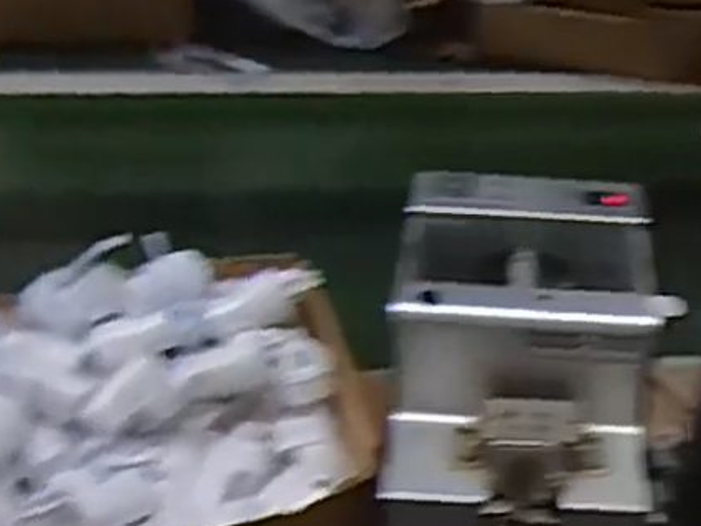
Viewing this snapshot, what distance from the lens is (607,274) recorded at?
1.711 ft

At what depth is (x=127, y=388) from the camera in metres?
0.542

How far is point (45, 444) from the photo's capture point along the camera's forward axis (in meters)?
0.547

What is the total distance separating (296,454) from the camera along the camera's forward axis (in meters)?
0.563

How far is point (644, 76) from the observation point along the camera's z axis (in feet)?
3.242

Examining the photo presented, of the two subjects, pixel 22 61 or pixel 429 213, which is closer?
pixel 429 213

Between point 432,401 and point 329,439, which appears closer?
point 432,401

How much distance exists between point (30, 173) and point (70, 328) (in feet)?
2.012

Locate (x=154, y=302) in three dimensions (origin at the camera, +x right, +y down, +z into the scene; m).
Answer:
(-0.107, 0.024, 0.594)

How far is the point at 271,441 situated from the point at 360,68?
1.759 feet

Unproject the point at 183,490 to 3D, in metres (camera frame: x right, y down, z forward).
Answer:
(-0.085, 0.121, 0.548)

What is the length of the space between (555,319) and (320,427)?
0.585ft

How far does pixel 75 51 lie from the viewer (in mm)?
1105

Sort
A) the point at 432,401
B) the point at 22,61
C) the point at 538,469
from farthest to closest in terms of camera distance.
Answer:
the point at 22,61 > the point at 432,401 > the point at 538,469

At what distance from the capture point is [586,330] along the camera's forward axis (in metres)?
0.449

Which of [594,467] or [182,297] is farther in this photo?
[182,297]

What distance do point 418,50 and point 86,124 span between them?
359 millimetres

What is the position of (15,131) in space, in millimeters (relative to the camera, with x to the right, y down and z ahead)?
(-339, -133, 1135)

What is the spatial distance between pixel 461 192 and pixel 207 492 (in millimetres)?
209

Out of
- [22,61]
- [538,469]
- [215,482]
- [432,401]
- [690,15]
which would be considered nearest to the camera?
[538,469]

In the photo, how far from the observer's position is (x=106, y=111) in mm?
1107

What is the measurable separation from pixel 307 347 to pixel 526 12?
1.778ft

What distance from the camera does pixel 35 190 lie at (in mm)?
1165
